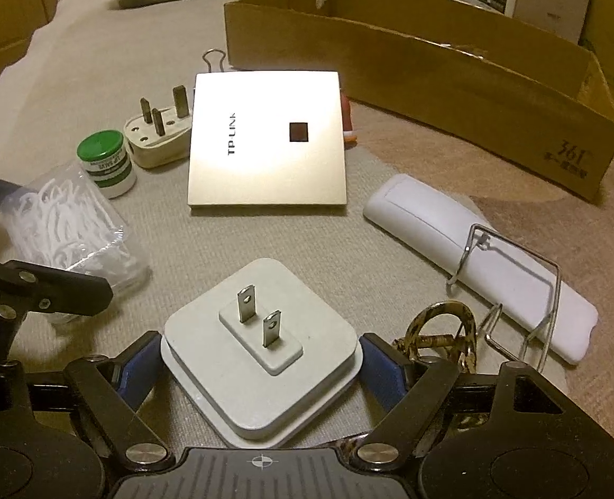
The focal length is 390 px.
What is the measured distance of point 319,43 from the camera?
0.276m

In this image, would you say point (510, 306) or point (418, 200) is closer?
point (510, 306)

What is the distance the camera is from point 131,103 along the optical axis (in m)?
0.298

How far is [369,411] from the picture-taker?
14.7cm

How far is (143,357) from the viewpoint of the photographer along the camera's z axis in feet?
0.358

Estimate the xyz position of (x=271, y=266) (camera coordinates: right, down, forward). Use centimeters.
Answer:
(-1.2, 0.6, 13.7)

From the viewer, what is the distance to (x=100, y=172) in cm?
20.4

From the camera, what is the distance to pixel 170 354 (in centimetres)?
12.1

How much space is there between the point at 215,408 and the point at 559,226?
0.234 meters

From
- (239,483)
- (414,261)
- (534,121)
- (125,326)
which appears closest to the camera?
(239,483)

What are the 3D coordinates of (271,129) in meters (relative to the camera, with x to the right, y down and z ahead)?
(-0.019, -0.067, 0.217)

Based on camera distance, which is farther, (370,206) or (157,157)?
(157,157)

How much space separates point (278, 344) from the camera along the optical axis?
114mm

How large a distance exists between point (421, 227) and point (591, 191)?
0.531 feet

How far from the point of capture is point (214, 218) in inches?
8.38

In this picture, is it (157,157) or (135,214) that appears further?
(157,157)

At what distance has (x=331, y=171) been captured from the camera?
215 mm

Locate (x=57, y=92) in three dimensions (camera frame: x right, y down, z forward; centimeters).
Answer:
(-24.8, -16.0, 31.9)

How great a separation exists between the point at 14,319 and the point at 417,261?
7.07 inches

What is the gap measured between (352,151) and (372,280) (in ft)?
0.340

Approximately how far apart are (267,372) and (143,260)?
109 mm

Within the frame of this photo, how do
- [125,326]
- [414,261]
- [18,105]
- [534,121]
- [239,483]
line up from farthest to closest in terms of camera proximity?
[18,105], [534,121], [414,261], [125,326], [239,483]

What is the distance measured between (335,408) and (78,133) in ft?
0.904
